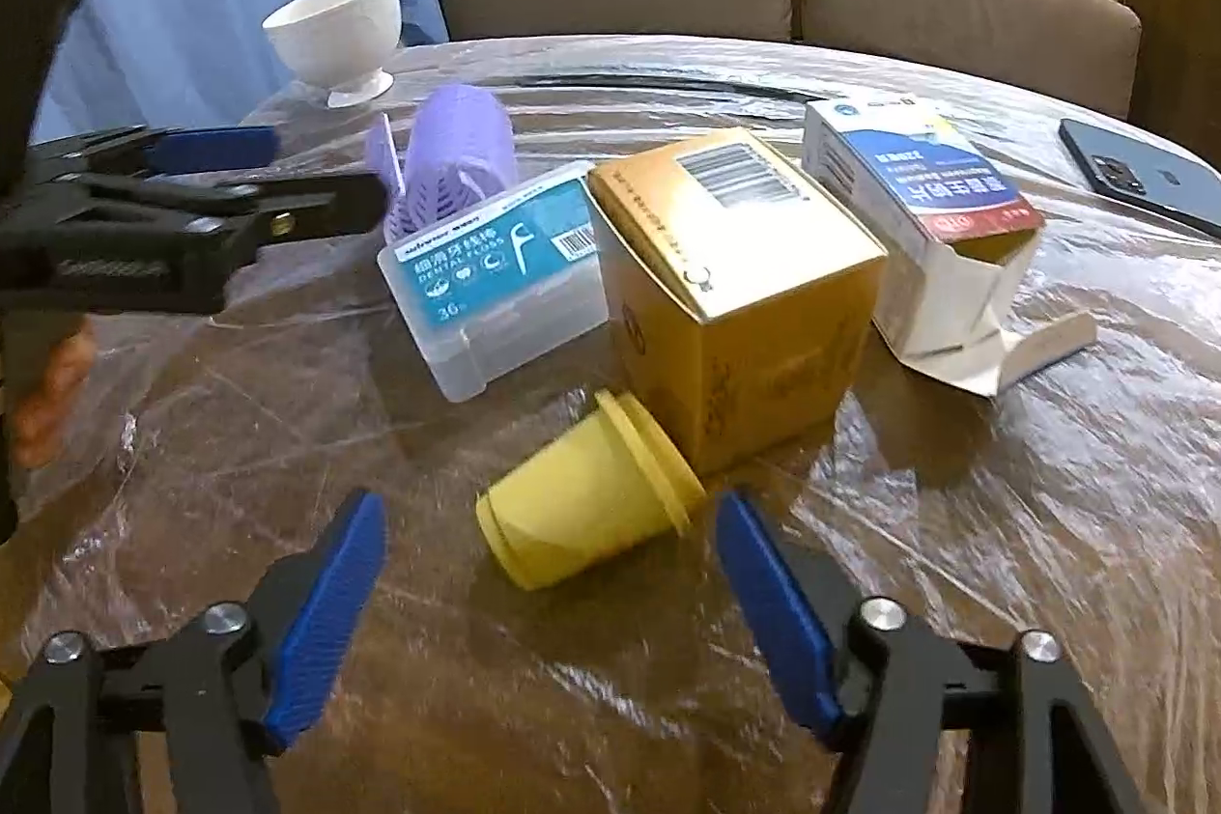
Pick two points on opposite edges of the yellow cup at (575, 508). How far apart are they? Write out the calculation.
Physical span ≈ 4.2 cm
Edges: (498, 563), (671, 441)
Apparent span = sqrt((671 - 498)^2 + (563 - 441)^2) = 212 px
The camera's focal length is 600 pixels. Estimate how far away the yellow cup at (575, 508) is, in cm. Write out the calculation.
Depth = focal length * physical span / apparent span = 600 * 4.2 / 212 = 11.9 cm
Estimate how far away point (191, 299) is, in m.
0.106
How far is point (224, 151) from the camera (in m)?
0.200
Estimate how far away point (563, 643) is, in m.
0.122
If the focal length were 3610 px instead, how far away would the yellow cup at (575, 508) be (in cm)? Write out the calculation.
Depth = focal length * physical span / apparent span = 3610 * 4.2 / 212 = 71.5 cm
